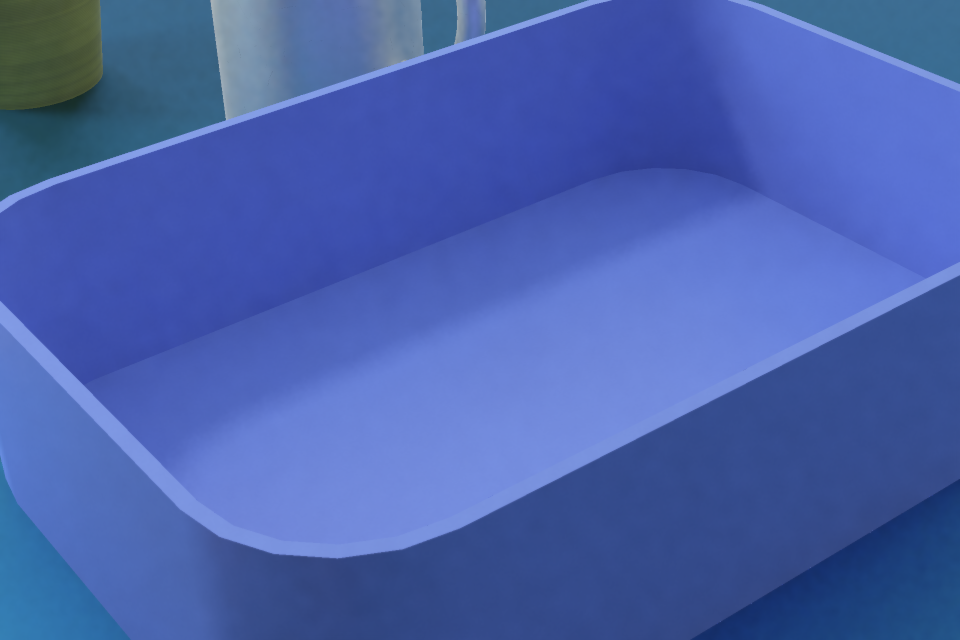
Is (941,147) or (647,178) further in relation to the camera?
(647,178)

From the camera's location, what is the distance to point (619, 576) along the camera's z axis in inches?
14.53

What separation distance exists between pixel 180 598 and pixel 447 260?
0.208 metres

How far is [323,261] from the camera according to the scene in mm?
527

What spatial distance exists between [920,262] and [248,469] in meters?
0.220

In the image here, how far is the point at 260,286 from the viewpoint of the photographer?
51.6 cm

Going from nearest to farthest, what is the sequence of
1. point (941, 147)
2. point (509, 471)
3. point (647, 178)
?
point (509, 471), point (941, 147), point (647, 178)

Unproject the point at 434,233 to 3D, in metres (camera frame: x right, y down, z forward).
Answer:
(-0.015, -0.028, 0.551)

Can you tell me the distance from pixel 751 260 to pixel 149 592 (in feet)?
0.791

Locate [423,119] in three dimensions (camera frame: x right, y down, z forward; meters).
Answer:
(-0.018, -0.063, 0.528)

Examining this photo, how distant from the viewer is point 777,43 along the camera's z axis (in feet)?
1.775

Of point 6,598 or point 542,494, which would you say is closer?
point 542,494

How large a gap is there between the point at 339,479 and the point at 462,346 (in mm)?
70

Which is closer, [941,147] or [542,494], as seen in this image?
[542,494]

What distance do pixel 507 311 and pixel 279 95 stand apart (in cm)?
14.2

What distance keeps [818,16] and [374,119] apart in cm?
26.9

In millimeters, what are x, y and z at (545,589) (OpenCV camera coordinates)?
(14, 57, 355)

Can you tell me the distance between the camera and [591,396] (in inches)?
18.78

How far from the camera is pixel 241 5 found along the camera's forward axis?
0.590 metres

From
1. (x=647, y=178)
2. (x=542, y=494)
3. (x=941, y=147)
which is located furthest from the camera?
(x=647, y=178)

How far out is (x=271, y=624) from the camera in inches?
13.25

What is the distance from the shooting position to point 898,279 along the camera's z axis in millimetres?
524

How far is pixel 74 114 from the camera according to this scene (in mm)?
653
